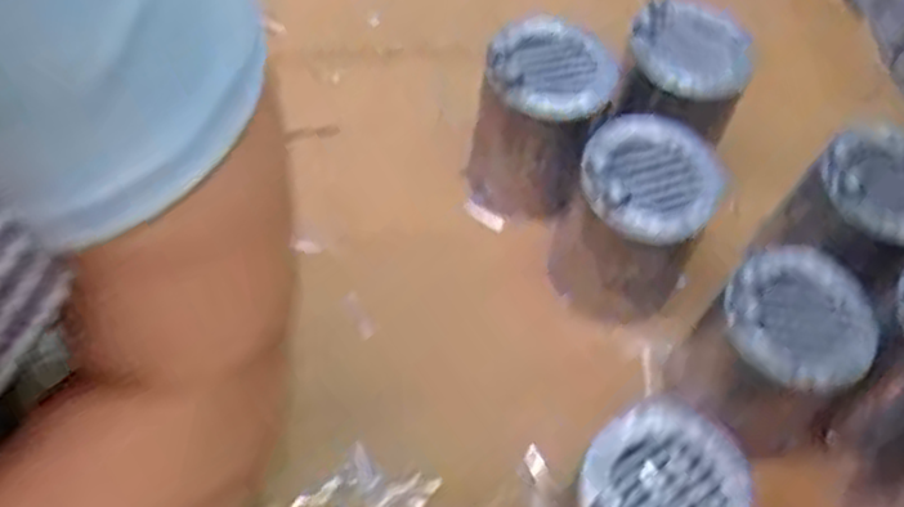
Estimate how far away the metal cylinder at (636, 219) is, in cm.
60.7
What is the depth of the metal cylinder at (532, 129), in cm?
63.9
